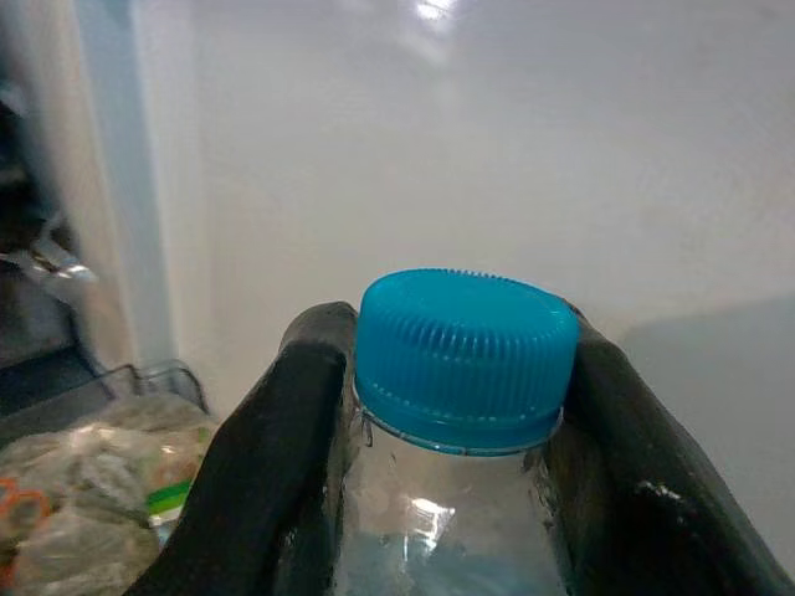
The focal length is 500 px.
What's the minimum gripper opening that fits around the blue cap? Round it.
roughly 3cm
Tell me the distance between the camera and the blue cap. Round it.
Roughly 6cm.
